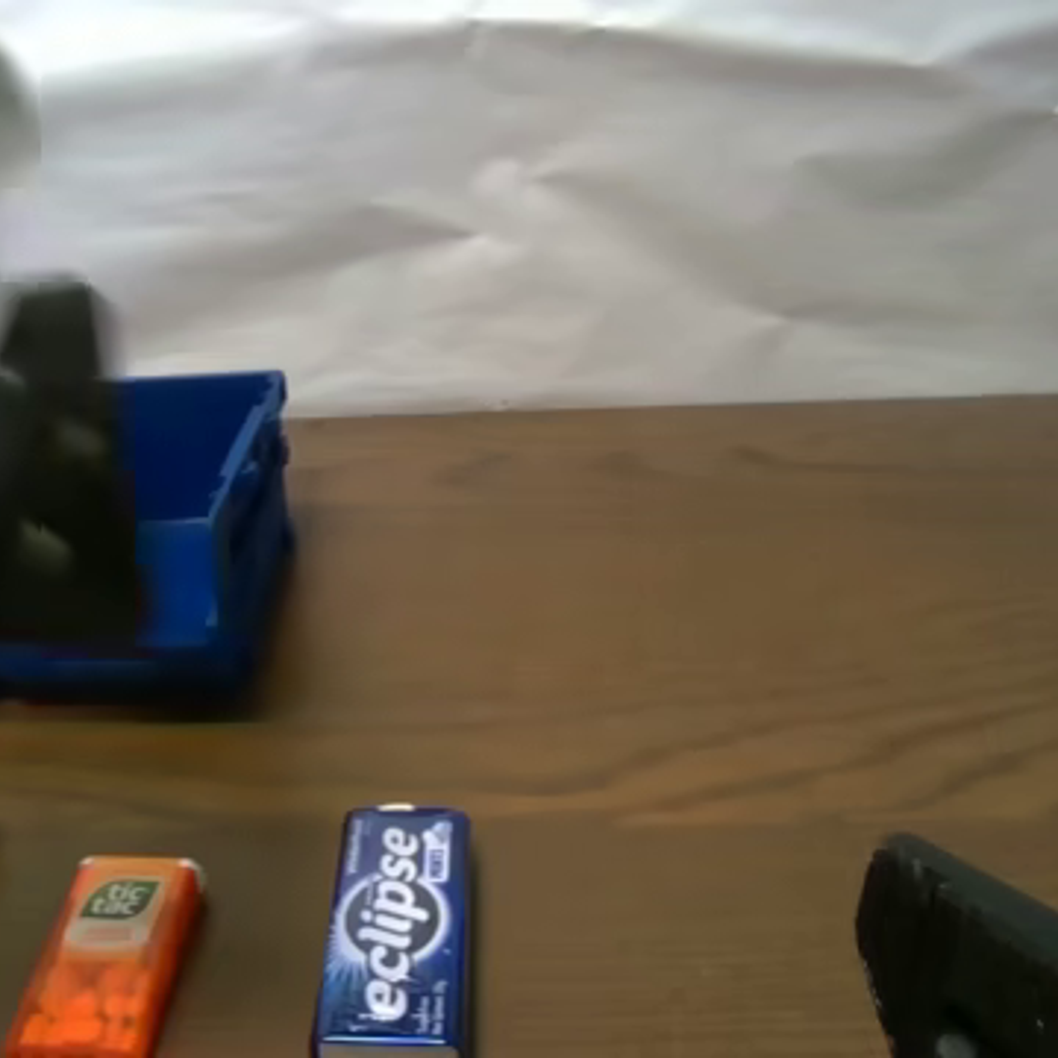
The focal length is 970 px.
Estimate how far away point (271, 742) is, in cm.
36.2
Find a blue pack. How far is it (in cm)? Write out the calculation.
Location: (395, 927)
Opposite edges: (330, 931), (468, 931)
Size in the image = 468 - 330 = 138 px
Actual size ≈ 3.7 cm
Distance = focal length × actual size / size in the image = 970 × 3.7 / 138 = 26.0 cm
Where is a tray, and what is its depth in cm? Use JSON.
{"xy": [216, 559], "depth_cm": 35.0}
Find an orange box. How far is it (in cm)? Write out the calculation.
Location: (101, 956)
Opposite edges: (49, 941), (174, 984)
Size in the image = √((174 - 49)² + (984 - 941)²) = 132 px
Actual size ≈ 3.8 cm
Distance = focal length × actual size / size in the image = 970 × 3.8 / 132 = 27.9 cm
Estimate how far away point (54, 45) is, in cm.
51.0
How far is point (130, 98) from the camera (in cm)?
52.1
